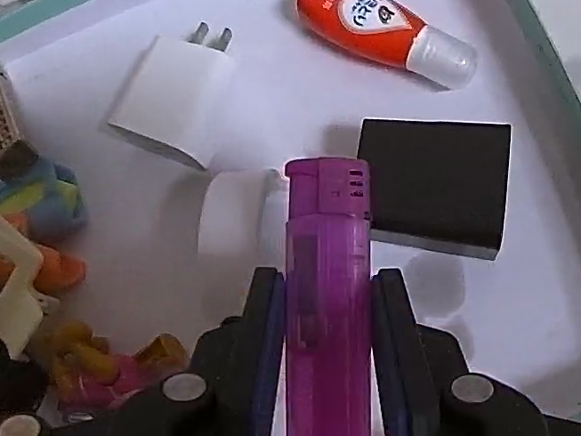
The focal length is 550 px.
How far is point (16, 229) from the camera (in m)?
0.195
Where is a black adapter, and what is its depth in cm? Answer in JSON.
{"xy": [436, 185], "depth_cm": 16.7}
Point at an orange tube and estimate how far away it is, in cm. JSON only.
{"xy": [374, 25], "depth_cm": 20.2}
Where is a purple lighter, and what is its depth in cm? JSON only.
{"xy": [325, 296], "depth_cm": 11.5}
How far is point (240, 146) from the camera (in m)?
0.215
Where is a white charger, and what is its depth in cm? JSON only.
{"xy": [178, 100], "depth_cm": 19.7}
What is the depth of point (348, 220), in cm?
11.9
